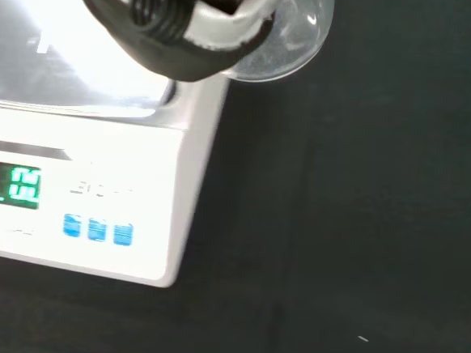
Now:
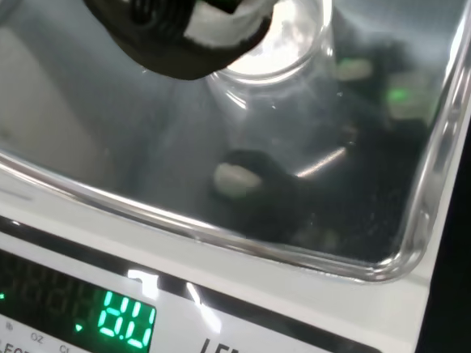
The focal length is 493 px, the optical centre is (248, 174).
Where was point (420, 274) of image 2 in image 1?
[179, 125]
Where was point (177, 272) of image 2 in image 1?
[50, 144]
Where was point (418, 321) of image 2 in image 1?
[177, 146]
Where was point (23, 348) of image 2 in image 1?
out of view
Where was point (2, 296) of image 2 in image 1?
out of view
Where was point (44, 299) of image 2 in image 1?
out of view
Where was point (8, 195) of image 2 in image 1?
out of view
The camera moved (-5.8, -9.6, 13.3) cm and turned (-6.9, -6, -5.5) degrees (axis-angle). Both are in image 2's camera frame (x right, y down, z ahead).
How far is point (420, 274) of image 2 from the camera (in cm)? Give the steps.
Same point in image 1: (179, 125)
Lens distortion: small
Corrected for the turn = (179, 125) rotated by (6.9, 6, 5.5) degrees = (238, 61)
Shift in y = 61 - 274 = -213 px
Pixels from centre = 61 - 174 = -113 px
Depth = (focal length * move down - pixels from centre * move ahead) / shift = (493 * (-9.6) - (-113) * 13.3) / (-213) = (-4732.8 - (-1502.9)) / (-213) = -3229.9 / (-213) = 15.2 cm
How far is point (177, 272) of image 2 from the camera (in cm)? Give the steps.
Same point in image 1: (50, 144)
Lens distortion: small
Corrected for the turn = (50, 144) rotated by (6.9, 6, 5.5) degrees = (111, 70)
Shift in y = 70 - 272 = -202 px
Pixels from centre = 70 - 174 = -104 px
Depth = (focal length * move down - pixels from centre * move ahead) / shift = (493 * (-9.6) - (-104) * 13.3) / (-202) = (-4732.8 - (-1383.2)) / (-202) = -3349.6 / (-202) = 16.6 cm
